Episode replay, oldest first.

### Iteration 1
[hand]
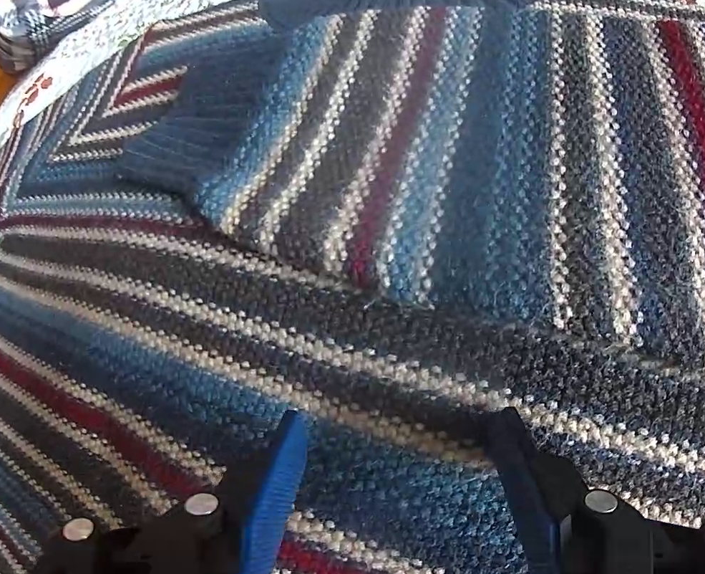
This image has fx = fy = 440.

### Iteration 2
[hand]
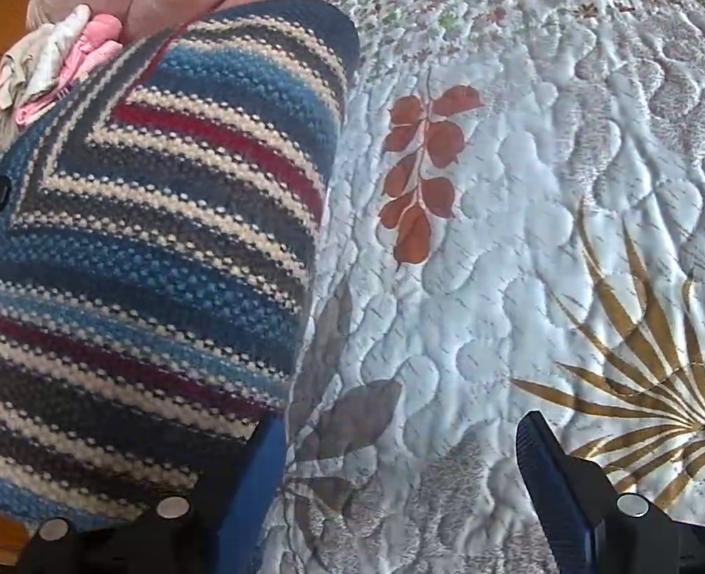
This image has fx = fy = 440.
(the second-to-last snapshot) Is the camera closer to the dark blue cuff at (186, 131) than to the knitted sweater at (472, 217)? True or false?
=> False
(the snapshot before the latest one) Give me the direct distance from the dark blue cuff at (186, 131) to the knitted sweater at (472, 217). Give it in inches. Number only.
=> 6.1
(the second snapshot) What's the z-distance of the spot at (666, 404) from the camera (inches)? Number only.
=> 4.0
